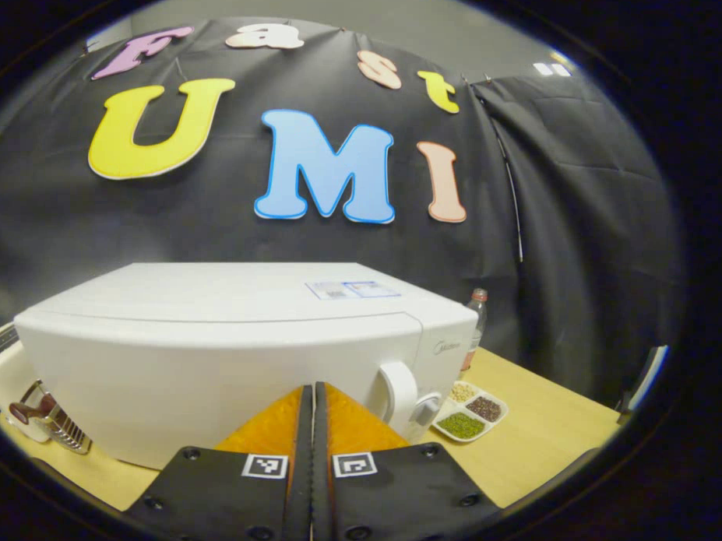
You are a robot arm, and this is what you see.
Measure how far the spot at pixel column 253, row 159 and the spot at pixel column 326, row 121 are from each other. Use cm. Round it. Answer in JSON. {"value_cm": 24}
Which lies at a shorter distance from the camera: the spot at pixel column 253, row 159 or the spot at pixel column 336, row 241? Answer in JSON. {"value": "spot at pixel column 253, row 159"}
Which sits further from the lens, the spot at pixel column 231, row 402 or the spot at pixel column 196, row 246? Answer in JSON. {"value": "spot at pixel column 196, row 246"}
